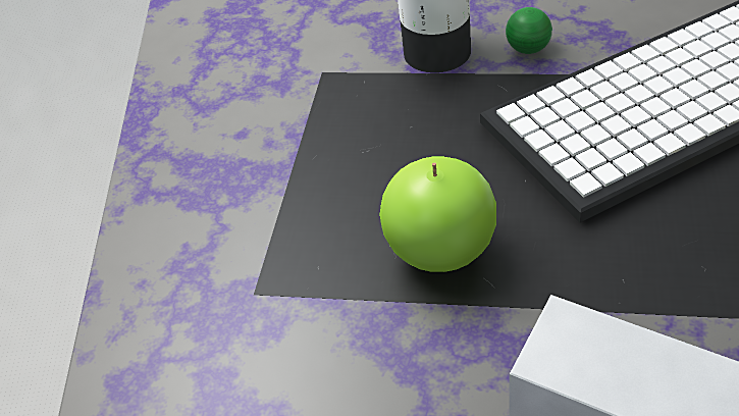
Tell me the distance from the viewpoint to the spot at pixel 56,277. Roughly is fine. Tell me briefly.
It's roughly 179 centimetres from the lens.
What depth does the camera see the keyboard at pixel 686,91 at? Roughly is fine. Tell me briefly.
It's 66 centimetres away.
Find the depth of the spot at pixel 563,396. Roughly is fine. Tell me briefly.
Around 46 centimetres.
what depth is the box at pixel 644,387 at
Roughly is fine. Tell me briefly.
Close to 46 centimetres.
Would you say the ball at pixel 528,30 lies more than 150 centimetres from where the camera is?
Nope
